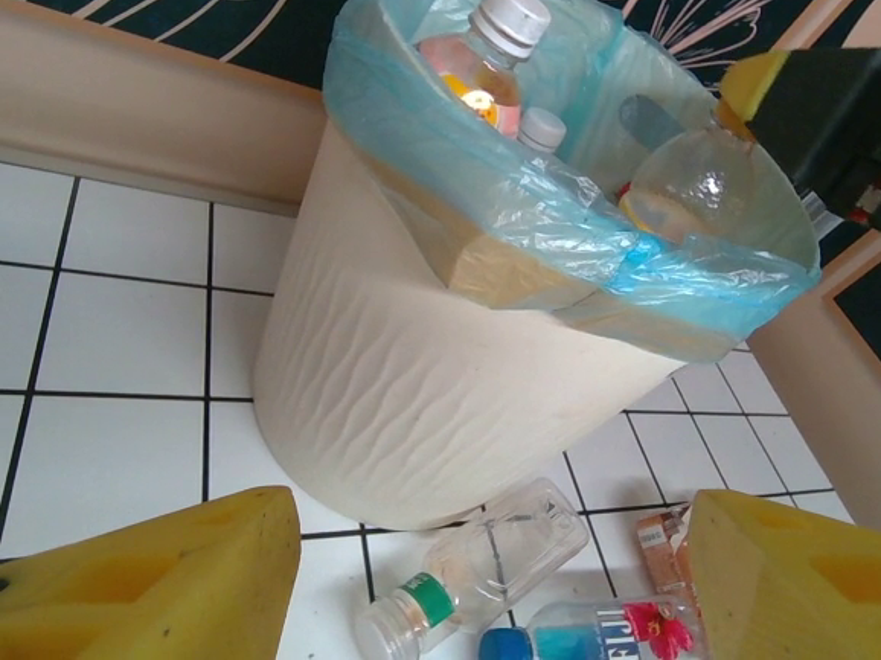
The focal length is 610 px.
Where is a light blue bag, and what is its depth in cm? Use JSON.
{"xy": [689, 301], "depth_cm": 22.3}
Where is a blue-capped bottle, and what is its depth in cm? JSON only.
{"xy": [656, 628], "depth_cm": 40.1}
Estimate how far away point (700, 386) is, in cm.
71.9
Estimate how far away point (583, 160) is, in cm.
44.1
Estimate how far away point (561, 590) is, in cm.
45.3
